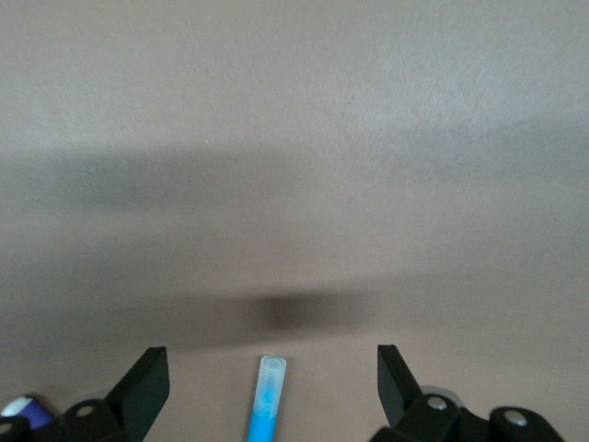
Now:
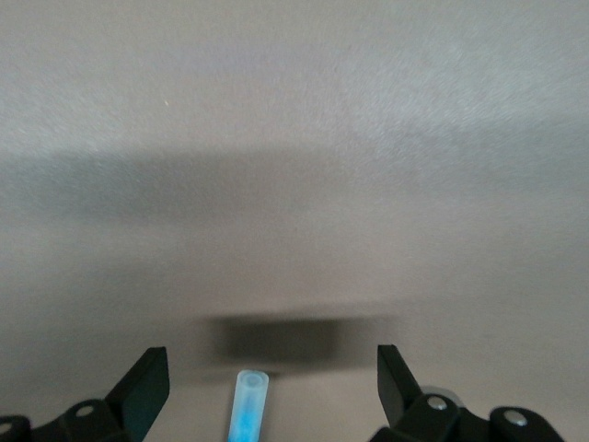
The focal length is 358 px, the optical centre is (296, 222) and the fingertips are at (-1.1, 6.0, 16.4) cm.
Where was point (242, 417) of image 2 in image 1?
[265, 393]
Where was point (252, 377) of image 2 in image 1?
[273, 360]
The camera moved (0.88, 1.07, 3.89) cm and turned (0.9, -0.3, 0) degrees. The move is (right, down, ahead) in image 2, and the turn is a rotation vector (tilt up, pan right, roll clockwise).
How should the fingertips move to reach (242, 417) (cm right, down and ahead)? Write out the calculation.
Match in image 1: (265, 393)
Lens distortion: small
With the camera's turn undone = (265, 393) rotated by (-0.9, 0.3, 0) degrees = (267, 400)
Shift in x = 267 - 242 = 25 px
Pixels from centre = 267 - 296 = -29 px
Depth = (focal length * move right - pixels from centre * move ahead) / shift = (358 * 0.88 - (-29) * 3.89) / 25 = (315.04 - (-112.81)) / 25 = 427.85 / 25 = 17.1 cm
Right of the camera = (x - centre x) * depth / focal length = (242 - 296) * 17.1 / 358 = -2.6 cm
Down from the camera = (y - centre y) * depth / focal length = (417 - 222) * 17.1 / 358 = 9.3 cm
From the fingertips = (right, down, depth) - fingertips = (-2.6, 9.3, 17.1) - (-1.1, 6.0, 16.4) = (-1.5, 3.3, 0.7) cm
Between the fingers? no
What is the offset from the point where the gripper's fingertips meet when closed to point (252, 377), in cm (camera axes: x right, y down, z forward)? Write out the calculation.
Match in image 1: (273, 360)
Lens distortion: small
With the camera's turn undone = (273, 360) rotated by (-0.9, 0.3, 0) degrees = (275, 366)
Shift in x = 275 - 252 = 23 px
Pixels from centre = 275 - 296 = -21 px
Depth = (focal length * move right - pixels from centre * move ahead) / shift = (358 * 0.88 - (-21) * 3.89) / 23 = (315.04 - (-81.69)) / 23 = 396.73 / 23 = 17.2 cm
Right of the camera = (x - centre x) * depth / focal length = (252 - 296) * 17.2 / 358 = -2.1 cm
Down from the camera = (y - centre y) * depth / focal length = (377 - 222) * 17.2 / 358 = 7.4 cm
From the fingertips = (right, down, depth) - fingertips = (-2.1, 7.4, 17.2) - (-1.1, 6.0, 16.4) = (-1.0, 1.4, 0.8) cm
Between the fingers? maybe
